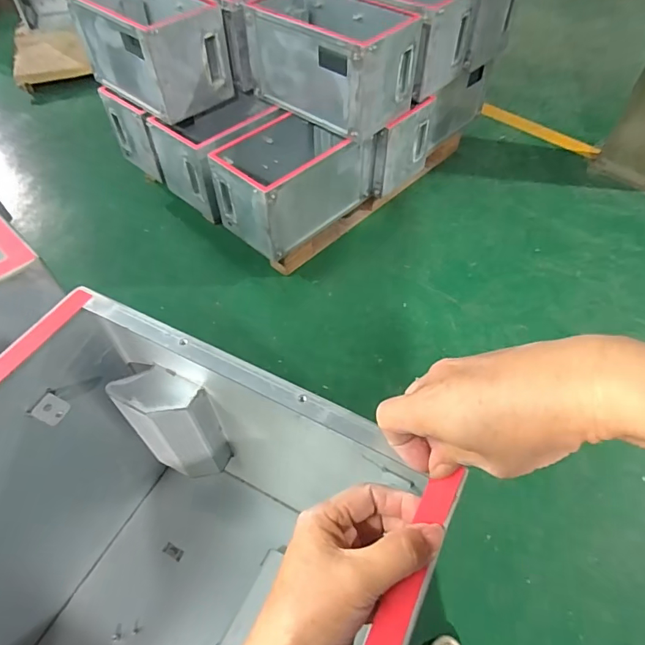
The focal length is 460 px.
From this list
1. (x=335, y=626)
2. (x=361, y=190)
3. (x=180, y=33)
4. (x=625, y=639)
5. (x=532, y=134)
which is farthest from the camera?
(x=532, y=134)

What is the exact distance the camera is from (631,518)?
3.956 feet

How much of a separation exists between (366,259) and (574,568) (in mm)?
1211

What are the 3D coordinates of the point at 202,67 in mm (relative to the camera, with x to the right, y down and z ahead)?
(-429, -910, 1640)

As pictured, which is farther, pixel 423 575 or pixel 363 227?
pixel 363 227

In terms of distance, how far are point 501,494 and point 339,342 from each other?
0.692 meters

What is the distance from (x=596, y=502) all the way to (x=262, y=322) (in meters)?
1.146

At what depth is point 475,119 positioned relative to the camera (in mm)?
2256

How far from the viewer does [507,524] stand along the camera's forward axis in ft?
3.982

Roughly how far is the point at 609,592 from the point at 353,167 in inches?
58.27

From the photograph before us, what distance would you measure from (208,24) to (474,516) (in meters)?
1.764

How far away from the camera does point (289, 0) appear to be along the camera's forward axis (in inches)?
67.21

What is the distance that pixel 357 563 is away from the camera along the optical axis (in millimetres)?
214

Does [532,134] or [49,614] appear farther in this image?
[532,134]

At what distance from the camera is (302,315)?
169.5 cm

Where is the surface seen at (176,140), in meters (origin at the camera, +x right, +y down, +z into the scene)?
(-0.526, -0.656, 1.655)

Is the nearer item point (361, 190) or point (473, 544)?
point (473, 544)

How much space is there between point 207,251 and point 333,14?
100.3 centimetres

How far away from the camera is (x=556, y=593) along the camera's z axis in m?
1.140

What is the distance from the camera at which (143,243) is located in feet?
6.184

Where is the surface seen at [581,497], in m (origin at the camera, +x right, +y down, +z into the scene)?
(0.696, 0.472, 1.236)

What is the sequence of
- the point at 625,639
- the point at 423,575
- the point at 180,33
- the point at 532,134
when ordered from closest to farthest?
1. the point at 423,575
2. the point at 625,639
3. the point at 180,33
4. the point at 532,134

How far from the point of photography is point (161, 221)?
1976 millimetres
